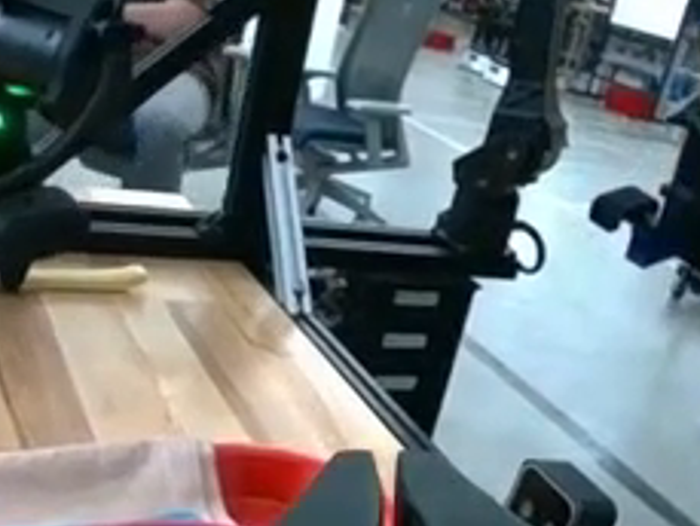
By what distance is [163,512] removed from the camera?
45.3 cm

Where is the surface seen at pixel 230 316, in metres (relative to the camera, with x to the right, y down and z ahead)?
(-0.089, 0.040, 0.733)

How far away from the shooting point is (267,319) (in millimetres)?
743

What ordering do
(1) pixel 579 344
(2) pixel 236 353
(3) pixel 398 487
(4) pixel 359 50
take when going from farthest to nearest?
(4) pixel 359 50 → (1) pixel 579 344 → (2) pixel 236 353 → (3) pixel 398 487

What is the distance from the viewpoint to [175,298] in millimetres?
744

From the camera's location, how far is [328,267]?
87.3 cm

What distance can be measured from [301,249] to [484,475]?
4.916ft

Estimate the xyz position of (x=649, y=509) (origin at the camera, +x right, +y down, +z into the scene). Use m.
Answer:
(0.663, 0.549, 2.196)

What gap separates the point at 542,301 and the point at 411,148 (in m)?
0.737

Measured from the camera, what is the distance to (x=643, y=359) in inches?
122.37

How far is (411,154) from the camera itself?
3.633 metres

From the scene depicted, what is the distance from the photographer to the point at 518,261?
95.3 centimetres

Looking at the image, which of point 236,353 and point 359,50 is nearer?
point 236,353

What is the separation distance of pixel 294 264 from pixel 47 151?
0.244 m

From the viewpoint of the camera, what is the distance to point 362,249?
2.896 feet

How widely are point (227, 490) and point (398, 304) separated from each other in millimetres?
434

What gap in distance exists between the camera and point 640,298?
12.228 ft

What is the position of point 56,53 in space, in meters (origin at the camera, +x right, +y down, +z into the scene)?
(-0.161, -0.114, 0.545)

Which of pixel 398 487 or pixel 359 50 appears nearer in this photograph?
pixel 398 487

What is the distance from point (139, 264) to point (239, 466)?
33.0cm

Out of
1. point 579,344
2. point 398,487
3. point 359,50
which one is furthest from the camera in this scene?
point 359,50

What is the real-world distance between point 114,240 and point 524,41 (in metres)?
0.375
